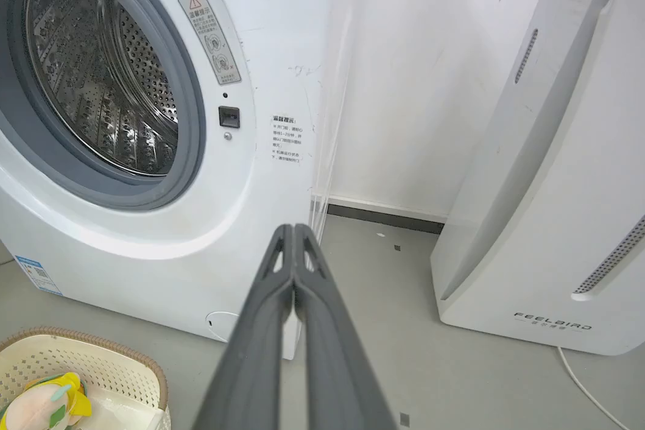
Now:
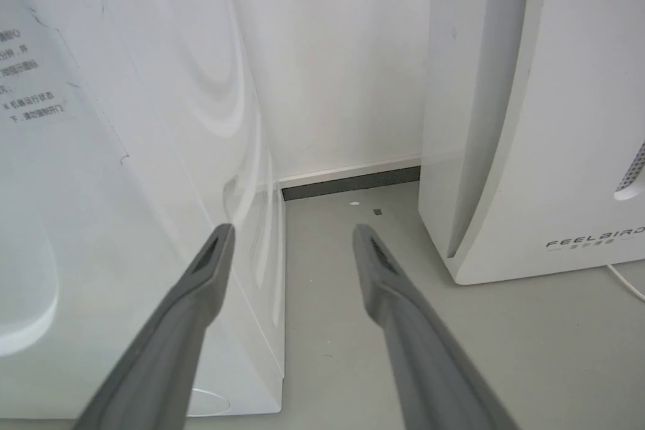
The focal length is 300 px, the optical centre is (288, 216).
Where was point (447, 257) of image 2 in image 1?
[440, 299]
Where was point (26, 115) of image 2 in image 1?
[280, 157]
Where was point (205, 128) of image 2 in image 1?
[324, 166]
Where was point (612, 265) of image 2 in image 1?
[561, 348]
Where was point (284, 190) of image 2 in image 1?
[329, 205]
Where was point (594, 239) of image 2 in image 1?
[550, 322]
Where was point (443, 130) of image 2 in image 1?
[469, 208]
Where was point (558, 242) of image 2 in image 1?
[524, 314]
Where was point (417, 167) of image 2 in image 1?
[441, 224]
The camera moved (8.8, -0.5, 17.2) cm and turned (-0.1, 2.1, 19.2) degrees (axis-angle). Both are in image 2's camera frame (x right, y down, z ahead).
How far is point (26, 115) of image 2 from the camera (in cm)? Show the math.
In image 1: (280, 157)
Lens distortion: too large to triangulate
Depth ~ 14.2 cm
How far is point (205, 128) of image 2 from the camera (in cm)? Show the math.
In image 1: (324, 166)
Lens distortion: small
Corrected for the turn = (324, 166) rotated by (0.1, -2.1, -19.2) degrees = (295, 158)
Shift in x = 295 - 205 = 90 px
Pixels from centre = 295 - 288 = 7 px
Depth = (focal length * move right - pixels from centre * move ahead) / shift = (300 * 8.8 - 7 * 17.2) / 90 = (2640 - 120.4) / 90 = 2519.6 / 90 = 28.0 cm
